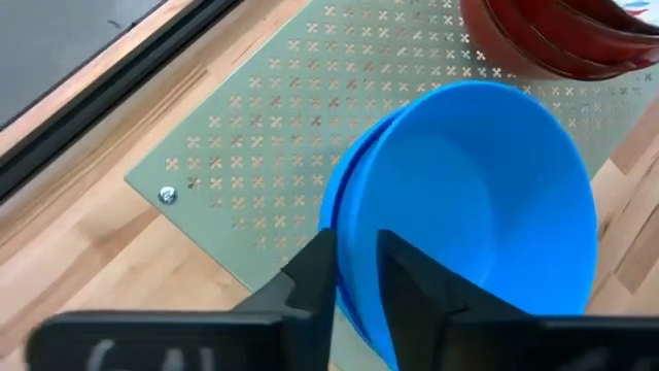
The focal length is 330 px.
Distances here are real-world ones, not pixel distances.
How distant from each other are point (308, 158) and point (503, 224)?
0.354 feet

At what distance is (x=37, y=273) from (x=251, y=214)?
0.211 metres

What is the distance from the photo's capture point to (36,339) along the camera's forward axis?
35 mm

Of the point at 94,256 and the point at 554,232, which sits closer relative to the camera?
the point at 554,232

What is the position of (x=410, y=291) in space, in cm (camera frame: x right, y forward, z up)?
(1.7, 7.4, -2.3)

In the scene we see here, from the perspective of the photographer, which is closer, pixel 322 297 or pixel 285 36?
pixel 322 297

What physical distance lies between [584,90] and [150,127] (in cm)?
32.8

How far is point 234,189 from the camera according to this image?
0.604 ft

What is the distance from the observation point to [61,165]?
272 mm

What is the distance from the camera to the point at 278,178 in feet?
0.622

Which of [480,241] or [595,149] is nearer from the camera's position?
[480,241]

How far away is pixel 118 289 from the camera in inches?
10.78

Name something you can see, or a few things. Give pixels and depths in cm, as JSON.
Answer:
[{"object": "top blue bowl", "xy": [484, 196], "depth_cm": 16.2}]

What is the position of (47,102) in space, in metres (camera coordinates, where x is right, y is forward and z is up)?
(-0.232, 0.269, 0.070)

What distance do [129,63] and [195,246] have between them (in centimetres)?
16.8

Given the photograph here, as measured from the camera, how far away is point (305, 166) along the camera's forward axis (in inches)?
7.61

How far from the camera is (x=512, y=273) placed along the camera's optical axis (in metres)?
0.155

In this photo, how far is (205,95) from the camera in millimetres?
298
